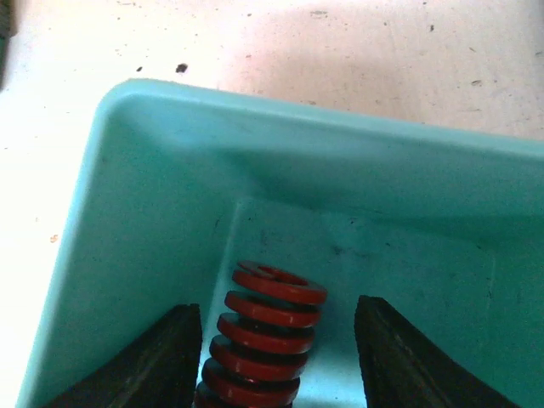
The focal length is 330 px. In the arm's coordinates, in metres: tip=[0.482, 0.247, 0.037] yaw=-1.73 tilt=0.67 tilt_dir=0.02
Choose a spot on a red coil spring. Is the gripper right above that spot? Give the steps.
Red coil spring: pixel (268, 327)
Where the gripper would land: (272, 316)
Error right in the picture ≈ -0.001 m
Error up in the picture ≈ -0.002 m
Picture right, in the arm's axes = (cos(yaw), sin(yaw)) = (cos(-1.73), sin(-1.73)) = (-0.159, -0.987)
Picture up, in the arm's axes = (-sin(yaw), cos(yaw)) = (0.987, -0.159)
Move = error right × picture right + error up × picture up = -0.001 × (-0.159, -0.987) + (-0.002) × (0.987, -0.159) = (-0.002, 0.001) m
Goal = tip + move = (0.482, 0.247) + (-0.002, 0.001) = (0.480, 0.248) m
Distance to move = √((-0.002)² + 0.001²) = 0.002 m
Lined up (within 0.02 m)? 0.002 < 0.02, so yes
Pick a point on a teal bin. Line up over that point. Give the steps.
Teal bin: pixel (153, 170)
Where the gripper would land: (272, 316)
Error right in the picture ≈ -0.021 m
Error up in the picture ≈ 0.036 m
Picture right, in the arm's axes = (cos(yaw), sin(yaw)) = (cos(-1.73), sin(-1.73)) = (-0.159, -0.987)
Picture up, in the arm's axes = (-sin(yaw), cos(yaw)) = (0.987, -0.159)
Move = error right × picture right + error up × picture up = -0.021 × (-0.159, -0.987) + 0.036 × (0.987, -0.159) = (0.039, 0.015) m
Goal = tip + move = (0.482, 0.247) + (0.039, 0.015) = (0.521, 0.262) m
Distance to move = √(0.039² + 0.015²) = 0.042 m
Lined up before the move (within 0.02 m)? 0.042 ≥ 0.02, so no
